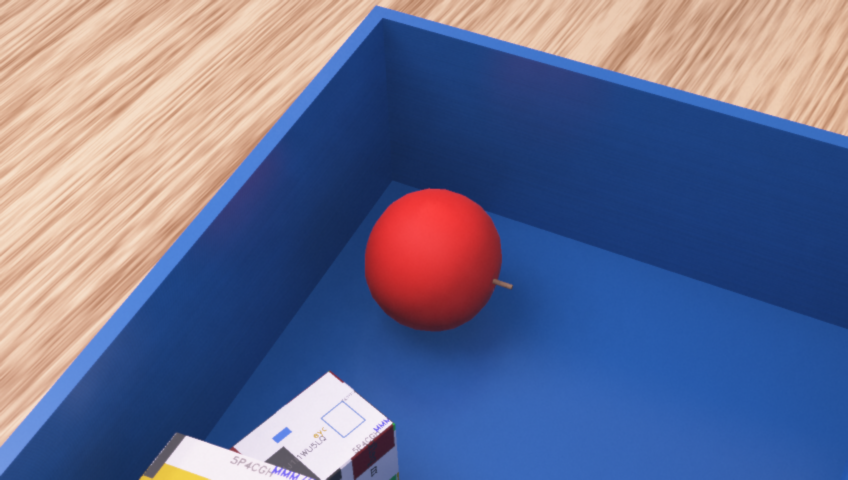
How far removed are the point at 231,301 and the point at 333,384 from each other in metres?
0.066

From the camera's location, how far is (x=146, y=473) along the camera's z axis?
501mm

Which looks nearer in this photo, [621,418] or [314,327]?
[621,418]

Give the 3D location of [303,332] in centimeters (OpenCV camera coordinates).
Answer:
(-6.3, 4.8, 65.8)

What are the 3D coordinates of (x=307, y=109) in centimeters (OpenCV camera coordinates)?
(-5.6, -6.3, 60.3)

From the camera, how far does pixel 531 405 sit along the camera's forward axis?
24.49 inches

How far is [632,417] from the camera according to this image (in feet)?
2.020

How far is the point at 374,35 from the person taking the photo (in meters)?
0.647

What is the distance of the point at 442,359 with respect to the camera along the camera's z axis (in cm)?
64.3

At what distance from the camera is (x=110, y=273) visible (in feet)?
2.279

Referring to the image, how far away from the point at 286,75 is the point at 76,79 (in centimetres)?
13.6

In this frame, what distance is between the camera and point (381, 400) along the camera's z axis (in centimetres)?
62.6

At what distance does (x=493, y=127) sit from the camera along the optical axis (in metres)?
0.667

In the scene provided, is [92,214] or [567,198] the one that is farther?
[92,214]

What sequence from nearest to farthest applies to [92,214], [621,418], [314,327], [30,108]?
[621,418] < [314,327] < [92,214] < [30,108]

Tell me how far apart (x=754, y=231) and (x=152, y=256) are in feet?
1.072

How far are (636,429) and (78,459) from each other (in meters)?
0.264

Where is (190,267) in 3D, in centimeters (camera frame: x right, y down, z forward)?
(-10.2, 1.2, 54.6)

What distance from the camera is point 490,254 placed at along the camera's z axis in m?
0.621

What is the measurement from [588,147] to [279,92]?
0.779ft

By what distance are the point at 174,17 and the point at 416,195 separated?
0.310 meters

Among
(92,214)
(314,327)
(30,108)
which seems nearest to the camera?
(314,327)

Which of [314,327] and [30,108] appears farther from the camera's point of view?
[30,108]
